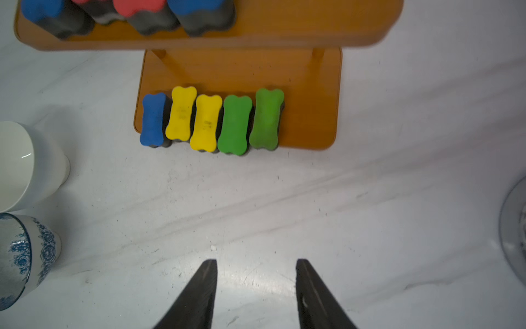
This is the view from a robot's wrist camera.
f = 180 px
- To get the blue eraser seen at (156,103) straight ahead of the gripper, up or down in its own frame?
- Up.
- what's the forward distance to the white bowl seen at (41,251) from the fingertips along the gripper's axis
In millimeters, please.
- Approx. 111 mm.
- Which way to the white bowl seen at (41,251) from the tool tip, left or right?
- Left.
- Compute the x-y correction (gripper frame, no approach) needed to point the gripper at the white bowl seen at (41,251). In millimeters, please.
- 296 mm left, 125 mm down.
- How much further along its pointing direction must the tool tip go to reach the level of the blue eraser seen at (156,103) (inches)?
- Approx. 7.9 in.
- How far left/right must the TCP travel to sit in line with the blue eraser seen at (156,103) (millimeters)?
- 141 mm left.
